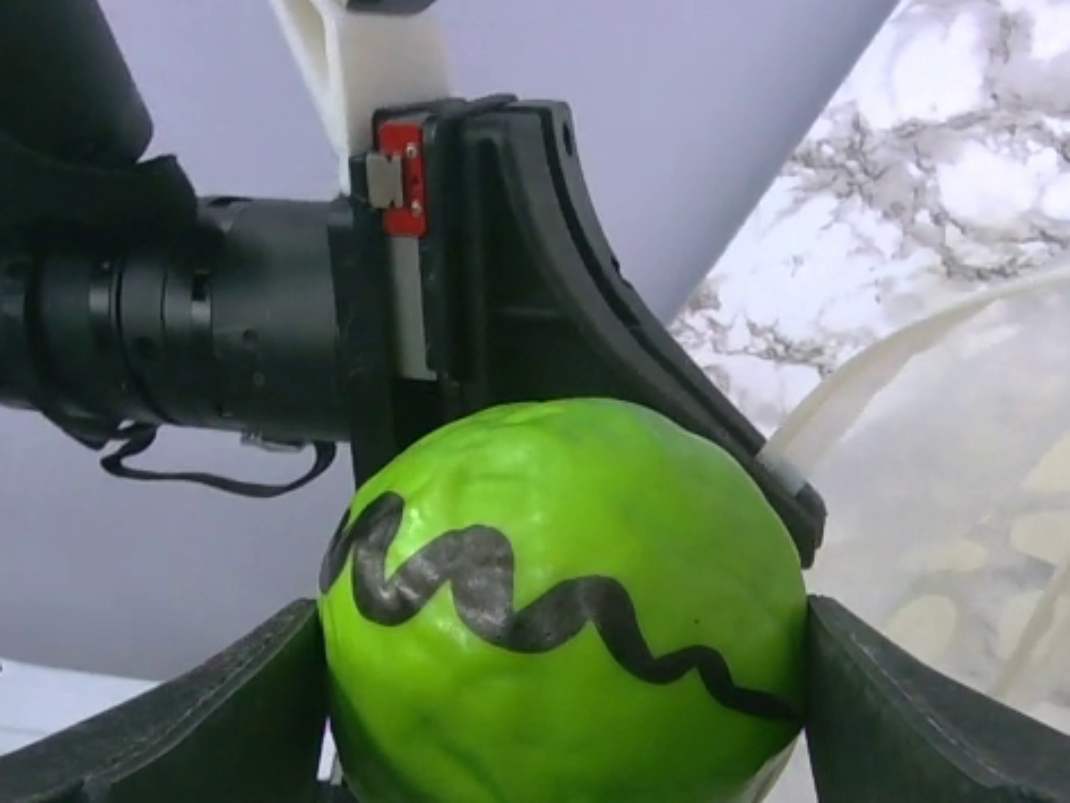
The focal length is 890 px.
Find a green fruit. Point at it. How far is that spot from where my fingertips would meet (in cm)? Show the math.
Where the fingertips would meet: at (571, 622), depth ≈ 14.9 cm
Green fruit: at (539, 580), depth ≈ 11.0 cm
Forward = object depth - fingertip depth = 11.0 - 14.9 = -3.9 cm
Right of the fingertips ≈ -0.2 cm
Down from the fingertips ≈ -1.0 cm
Straight-line distance = sqrt(forward^2 + right^2 + down^2) = sqrt((-3.9)^2 + (-0.2)^2 + (-1.0)^2) = 4.0 cm
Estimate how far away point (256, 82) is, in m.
0.55
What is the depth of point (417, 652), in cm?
11.1
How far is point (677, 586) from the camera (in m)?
0.12
